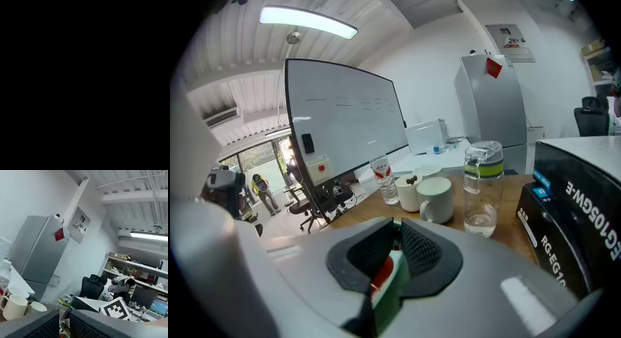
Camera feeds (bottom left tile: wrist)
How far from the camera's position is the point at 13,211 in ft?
4.773

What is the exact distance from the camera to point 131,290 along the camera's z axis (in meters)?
1.504

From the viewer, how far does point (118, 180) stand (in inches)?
86.27

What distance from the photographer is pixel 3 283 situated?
12.43 inches

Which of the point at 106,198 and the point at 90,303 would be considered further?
the point at 106,198

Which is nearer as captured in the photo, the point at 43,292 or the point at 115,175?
the point at 43,292

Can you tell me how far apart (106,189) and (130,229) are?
1.712 m

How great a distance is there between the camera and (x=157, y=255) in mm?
3456

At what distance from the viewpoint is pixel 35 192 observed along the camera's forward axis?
1.657m

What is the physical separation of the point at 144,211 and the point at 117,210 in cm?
71.9

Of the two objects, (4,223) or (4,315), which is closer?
(4,315)

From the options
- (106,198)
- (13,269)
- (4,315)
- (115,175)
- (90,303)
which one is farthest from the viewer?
(106,198)

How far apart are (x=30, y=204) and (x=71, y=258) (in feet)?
4.240

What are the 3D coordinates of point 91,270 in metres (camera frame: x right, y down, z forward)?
(0.213, 0.443, 2.995)

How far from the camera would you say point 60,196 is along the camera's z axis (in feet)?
6.655

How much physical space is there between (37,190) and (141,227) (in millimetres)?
3065

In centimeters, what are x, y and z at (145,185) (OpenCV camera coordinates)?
(126.4, -135.5, 202.2)

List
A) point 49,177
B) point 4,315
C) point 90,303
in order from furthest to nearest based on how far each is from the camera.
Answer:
1. point 49,177
2. point 90,303
3. point 4,315

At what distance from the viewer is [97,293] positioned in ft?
7.143

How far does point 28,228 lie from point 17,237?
236 millimetres

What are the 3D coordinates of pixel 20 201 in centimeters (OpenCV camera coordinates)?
(-96.0, -83.8, 150.5)

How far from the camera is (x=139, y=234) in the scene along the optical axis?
287.5 cm

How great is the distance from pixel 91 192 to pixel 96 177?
35.7 cm
